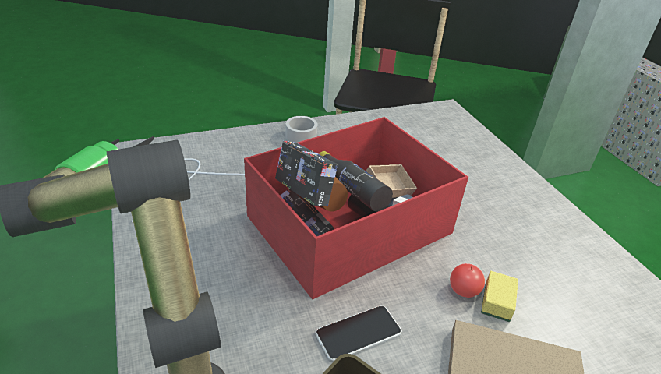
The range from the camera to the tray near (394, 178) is 122 centimeters.
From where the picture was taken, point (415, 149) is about 122 centimeters away.
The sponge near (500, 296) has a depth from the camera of 100 centimeters.
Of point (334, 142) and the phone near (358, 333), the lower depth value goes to the phone near (358, 333).
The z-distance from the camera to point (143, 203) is 65 centimeters.
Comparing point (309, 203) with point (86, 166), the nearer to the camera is point (86, 166).
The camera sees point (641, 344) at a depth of 98 centimeters.
